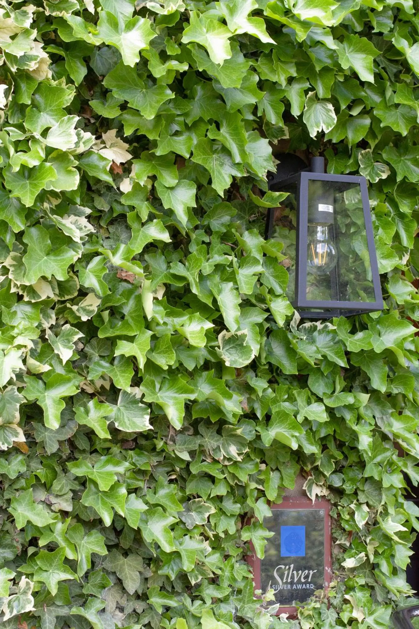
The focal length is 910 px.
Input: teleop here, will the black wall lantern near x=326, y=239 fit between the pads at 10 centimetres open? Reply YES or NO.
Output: NO
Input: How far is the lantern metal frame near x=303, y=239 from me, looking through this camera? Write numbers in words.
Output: One hundred seventy-eight centimetres
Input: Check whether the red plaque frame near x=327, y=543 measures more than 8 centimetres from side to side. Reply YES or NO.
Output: YES
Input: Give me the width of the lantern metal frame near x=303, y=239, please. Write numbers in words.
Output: Twenty-one centimetres
